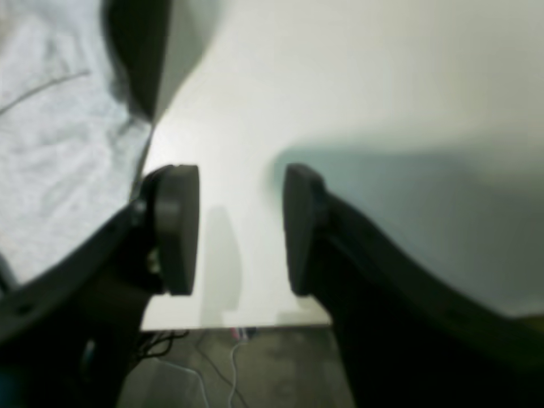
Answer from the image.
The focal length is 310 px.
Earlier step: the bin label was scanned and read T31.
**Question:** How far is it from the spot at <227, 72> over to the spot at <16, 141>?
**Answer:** Between the spot at <227, 72> and the spot at <16, 141>, the distance is 141 mm.

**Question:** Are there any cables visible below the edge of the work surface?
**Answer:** Yes, some cables can be seen below the edge.

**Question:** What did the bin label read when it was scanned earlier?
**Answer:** It read T31.

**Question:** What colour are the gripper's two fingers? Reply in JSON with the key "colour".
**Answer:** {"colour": "black"}

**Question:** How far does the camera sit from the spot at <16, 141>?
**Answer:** Seen from the camera, the spot at <16, 141> lies at a depth of 172 mm.

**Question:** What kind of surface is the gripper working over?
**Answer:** It is working over a smooth, pale tabletop.

